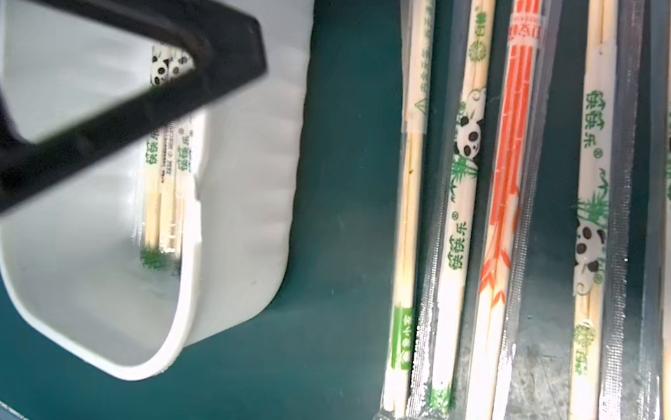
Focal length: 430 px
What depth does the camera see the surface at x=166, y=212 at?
29.0 cm

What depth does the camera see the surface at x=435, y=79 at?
18.7 cm

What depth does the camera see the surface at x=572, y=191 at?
14.9 cm

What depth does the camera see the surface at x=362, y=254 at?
21.0 cm

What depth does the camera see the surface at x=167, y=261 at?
29.0 cm

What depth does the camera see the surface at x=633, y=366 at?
13.4 cm

